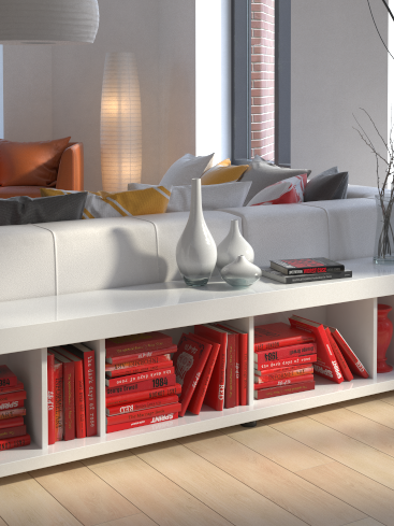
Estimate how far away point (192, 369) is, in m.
3.374
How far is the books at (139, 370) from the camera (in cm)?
334.2
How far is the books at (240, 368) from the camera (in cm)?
353.9
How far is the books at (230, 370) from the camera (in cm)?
353.8
